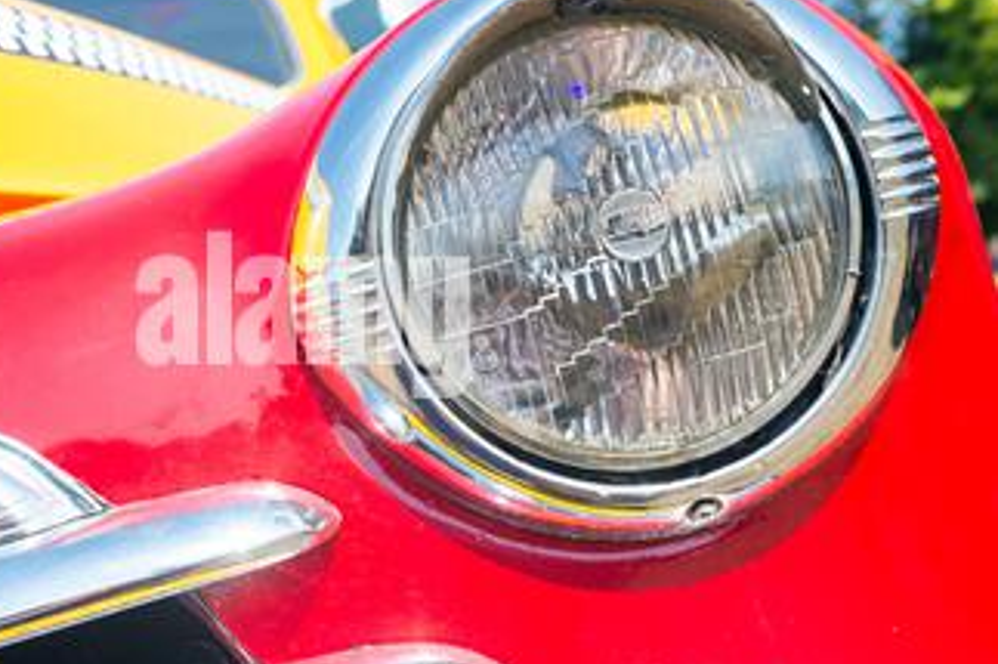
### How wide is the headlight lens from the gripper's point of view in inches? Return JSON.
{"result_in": 6.8}

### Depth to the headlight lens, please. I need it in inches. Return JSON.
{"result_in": 35.2}

